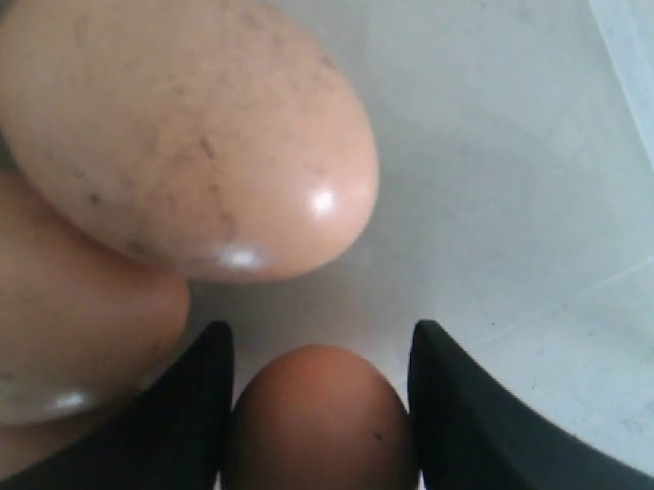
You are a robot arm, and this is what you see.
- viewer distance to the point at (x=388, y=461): 3.5 inches.
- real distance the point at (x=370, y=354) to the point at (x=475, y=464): 2.2 inches.
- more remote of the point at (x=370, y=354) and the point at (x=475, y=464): The point at (x=370, y=354).
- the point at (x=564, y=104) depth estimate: 4.3 inches.
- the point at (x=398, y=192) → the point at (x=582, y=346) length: 2.7 inches.
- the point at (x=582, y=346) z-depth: 5.3 inches.
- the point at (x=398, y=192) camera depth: 4.5 inches.
